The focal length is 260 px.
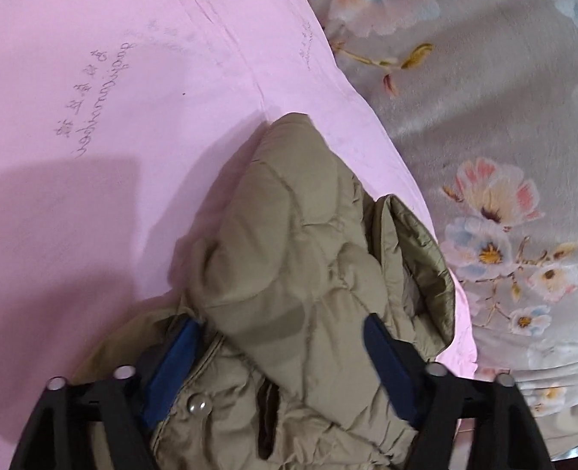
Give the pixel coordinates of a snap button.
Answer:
[196, 406]

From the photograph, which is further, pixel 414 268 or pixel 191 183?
pixel 414 268

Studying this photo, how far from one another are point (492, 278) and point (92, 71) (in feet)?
2.651

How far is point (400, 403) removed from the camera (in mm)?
66

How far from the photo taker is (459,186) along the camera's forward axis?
446 millimetres

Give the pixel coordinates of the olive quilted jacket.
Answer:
(306, 276)

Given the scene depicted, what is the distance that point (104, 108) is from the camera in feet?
0.355

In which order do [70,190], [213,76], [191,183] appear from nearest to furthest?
[70,190] → [191,183] → [213,76]

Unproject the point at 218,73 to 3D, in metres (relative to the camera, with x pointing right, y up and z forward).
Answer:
(-0.053, 0.126, 0.173)

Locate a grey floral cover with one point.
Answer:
(516, 117)

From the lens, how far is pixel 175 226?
0.134 metres

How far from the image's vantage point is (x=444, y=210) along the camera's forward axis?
507 millimetres

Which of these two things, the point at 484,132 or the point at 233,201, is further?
the point at 484,132

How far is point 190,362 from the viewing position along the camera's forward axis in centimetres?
8.6

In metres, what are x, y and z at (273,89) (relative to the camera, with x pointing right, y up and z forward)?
(-0.014, 0.137, 0.221)

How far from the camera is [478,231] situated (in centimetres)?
48.2

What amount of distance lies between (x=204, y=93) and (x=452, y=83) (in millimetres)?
393

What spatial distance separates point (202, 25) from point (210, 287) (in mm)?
206

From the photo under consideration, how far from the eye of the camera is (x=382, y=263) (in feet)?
0.829

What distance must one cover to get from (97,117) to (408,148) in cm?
49.4
